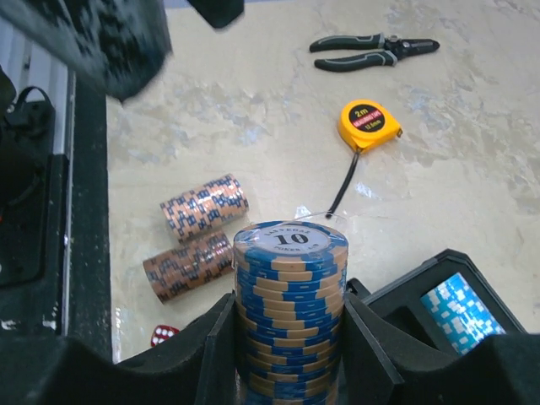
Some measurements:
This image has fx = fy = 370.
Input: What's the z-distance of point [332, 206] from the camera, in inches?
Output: 14.2
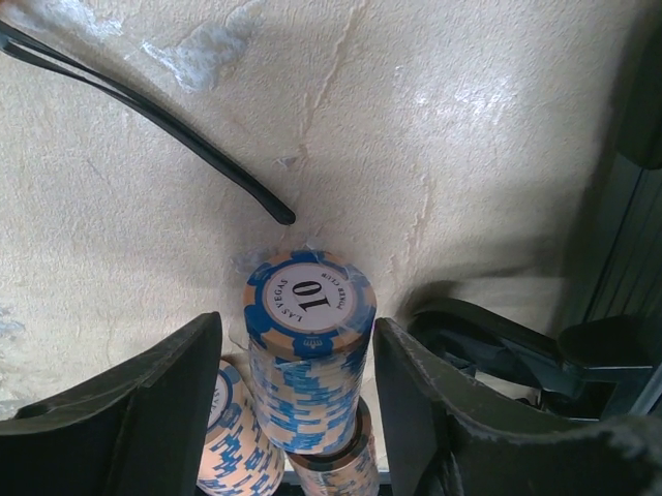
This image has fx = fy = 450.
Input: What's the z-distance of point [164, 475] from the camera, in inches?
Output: 3.6
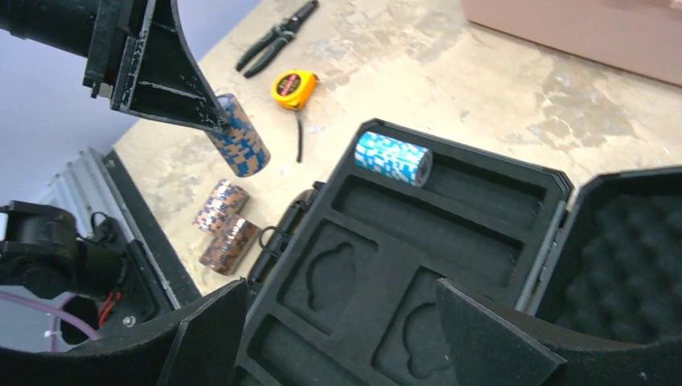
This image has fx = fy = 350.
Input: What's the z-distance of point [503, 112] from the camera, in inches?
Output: 15.2
